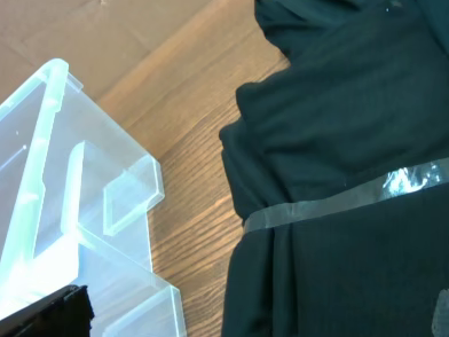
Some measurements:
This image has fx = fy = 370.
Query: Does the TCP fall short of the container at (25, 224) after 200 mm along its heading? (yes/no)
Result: No
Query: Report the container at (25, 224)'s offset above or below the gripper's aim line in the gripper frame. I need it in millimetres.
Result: Down by 29 mm
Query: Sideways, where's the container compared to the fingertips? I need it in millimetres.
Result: Left by 118 mm
